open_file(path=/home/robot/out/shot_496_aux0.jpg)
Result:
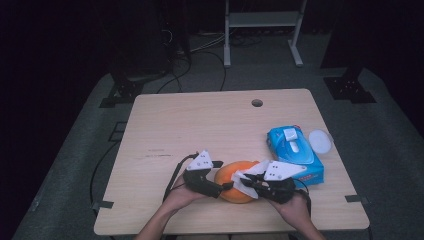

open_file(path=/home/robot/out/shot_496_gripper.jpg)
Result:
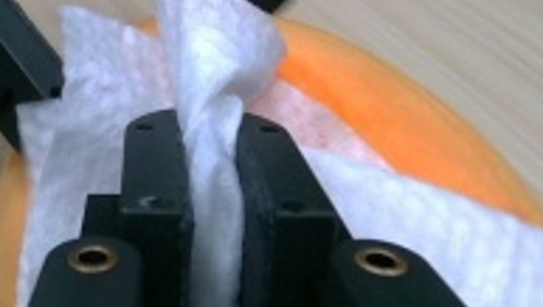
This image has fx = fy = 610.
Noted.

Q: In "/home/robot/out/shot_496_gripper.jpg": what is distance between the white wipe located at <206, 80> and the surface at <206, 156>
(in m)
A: 0.014 metres.
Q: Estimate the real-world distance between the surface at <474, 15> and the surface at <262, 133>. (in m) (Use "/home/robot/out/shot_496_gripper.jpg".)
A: 0.302 metres.
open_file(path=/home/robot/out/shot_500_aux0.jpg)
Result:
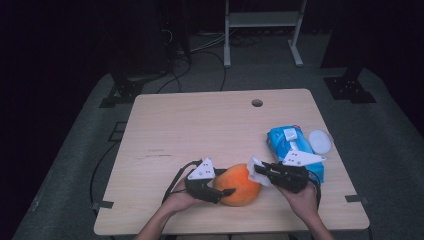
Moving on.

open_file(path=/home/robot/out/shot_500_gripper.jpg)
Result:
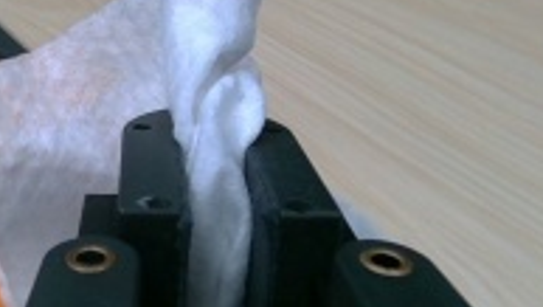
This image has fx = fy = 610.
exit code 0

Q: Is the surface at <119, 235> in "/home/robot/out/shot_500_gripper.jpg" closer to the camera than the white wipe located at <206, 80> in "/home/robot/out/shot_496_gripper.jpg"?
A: Yes.
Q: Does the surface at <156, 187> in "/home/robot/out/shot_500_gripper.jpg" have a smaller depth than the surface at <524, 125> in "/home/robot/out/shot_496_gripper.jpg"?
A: Yes.
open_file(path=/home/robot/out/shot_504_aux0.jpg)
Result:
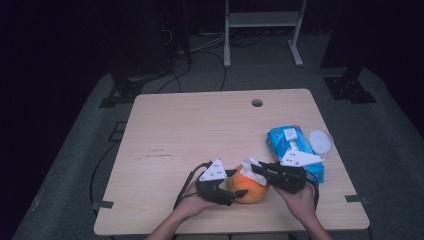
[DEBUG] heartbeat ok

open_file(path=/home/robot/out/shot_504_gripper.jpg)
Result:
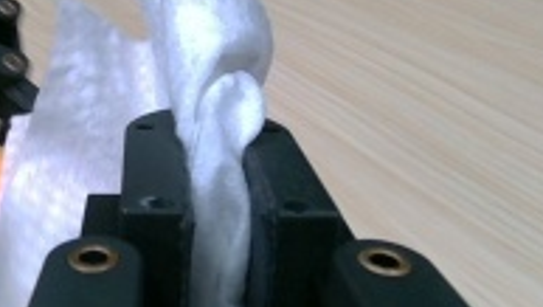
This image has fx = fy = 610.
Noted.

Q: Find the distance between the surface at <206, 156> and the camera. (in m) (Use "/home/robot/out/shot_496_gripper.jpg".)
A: 0.089 metres.
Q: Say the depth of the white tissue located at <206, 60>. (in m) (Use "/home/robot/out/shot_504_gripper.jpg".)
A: 0.099 metres.
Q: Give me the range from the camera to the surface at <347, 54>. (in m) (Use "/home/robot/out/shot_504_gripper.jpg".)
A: 0.374 metres.
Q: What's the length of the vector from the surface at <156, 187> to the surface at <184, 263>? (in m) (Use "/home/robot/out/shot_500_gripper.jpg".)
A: 0.010 metres.
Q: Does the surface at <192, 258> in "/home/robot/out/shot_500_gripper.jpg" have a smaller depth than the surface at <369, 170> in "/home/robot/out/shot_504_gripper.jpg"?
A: Yes.
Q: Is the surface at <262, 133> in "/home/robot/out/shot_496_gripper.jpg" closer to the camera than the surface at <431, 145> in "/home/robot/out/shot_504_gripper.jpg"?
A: Yes.
